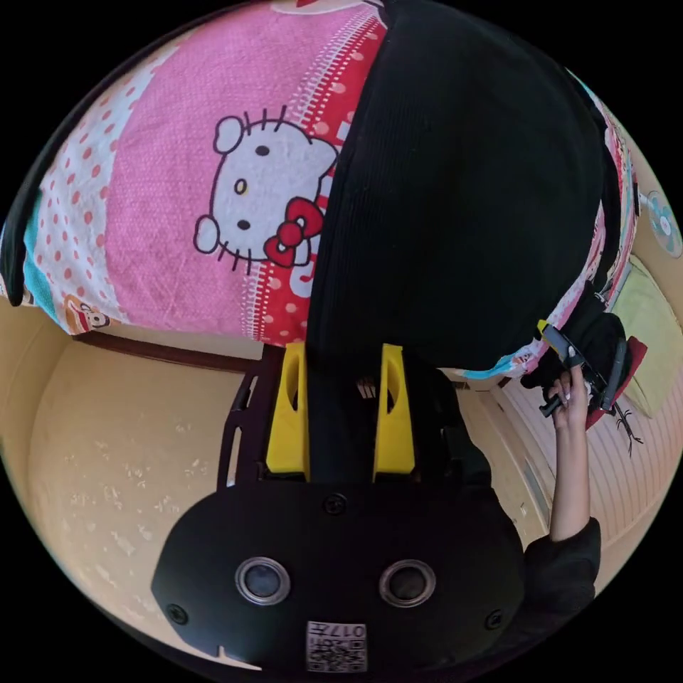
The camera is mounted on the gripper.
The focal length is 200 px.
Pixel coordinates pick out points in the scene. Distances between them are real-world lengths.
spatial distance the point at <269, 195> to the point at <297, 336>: 109 mm.
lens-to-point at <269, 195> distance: 86 mm.
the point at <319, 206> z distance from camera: 97 mm.
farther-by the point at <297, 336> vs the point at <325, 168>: 83 mm.
